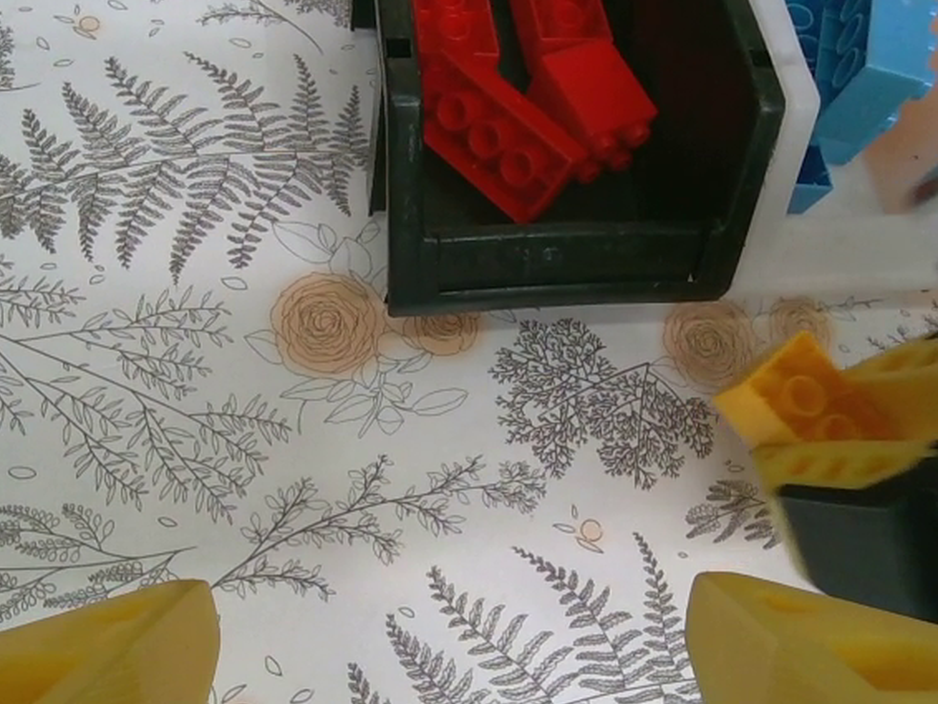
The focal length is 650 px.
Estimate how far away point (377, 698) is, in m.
0.194
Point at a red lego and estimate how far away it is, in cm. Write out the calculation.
Pixel: (584, 83)
Edges: (550, 54), (647, 139)
Apparent span = √((647 − 550)² + (139 − 54)²) = 129 px
Real span ≈ 4.9 cm
Distance = focal length × real span / apparent span = 650 × 4.9 / 129 = 24.7 cm
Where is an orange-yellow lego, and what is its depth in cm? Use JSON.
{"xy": [792, 401], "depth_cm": 19.8}
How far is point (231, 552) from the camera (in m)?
0.201
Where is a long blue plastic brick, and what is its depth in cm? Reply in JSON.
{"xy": [877, 42], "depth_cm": 20.1}
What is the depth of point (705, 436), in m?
0.239
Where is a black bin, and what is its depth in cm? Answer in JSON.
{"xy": [653, 232], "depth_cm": 21.1}
